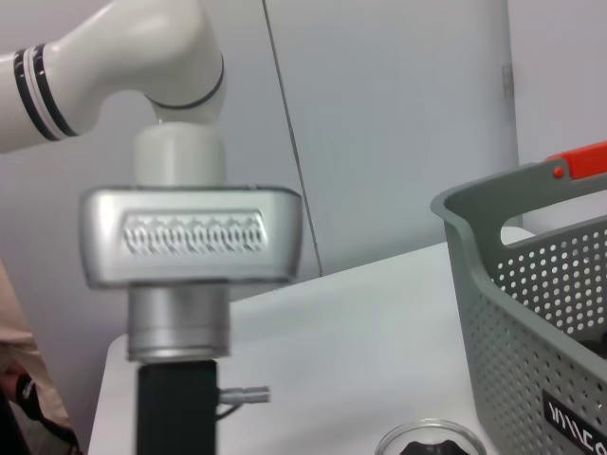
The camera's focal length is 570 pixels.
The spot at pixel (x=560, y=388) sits 31.4 cm from the camera.
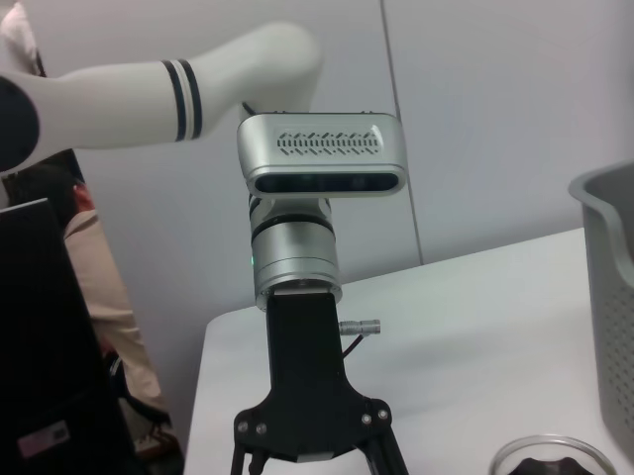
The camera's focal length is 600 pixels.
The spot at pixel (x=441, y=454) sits 46.2 cm from the camera.
